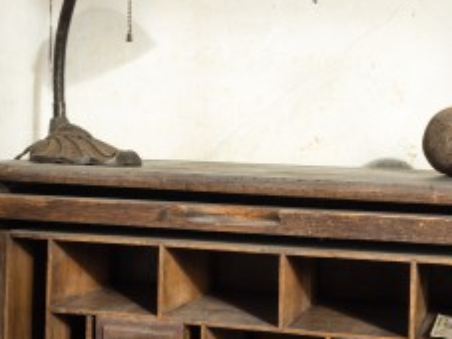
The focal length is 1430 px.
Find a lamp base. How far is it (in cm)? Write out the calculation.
Pixel: (78, 148)
Edges: (32, 144), (140, 160)
Span in the image = √((140 − 32)² + (160 − 144)²) = 109 px
Real span ≈ 12.3 cm
Depth = focal length × real span / span in the image = 1430 × 12.3 / 109 = 161.4 cm
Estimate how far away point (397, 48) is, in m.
1.740
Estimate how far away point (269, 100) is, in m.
1.792
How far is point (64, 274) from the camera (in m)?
1.528
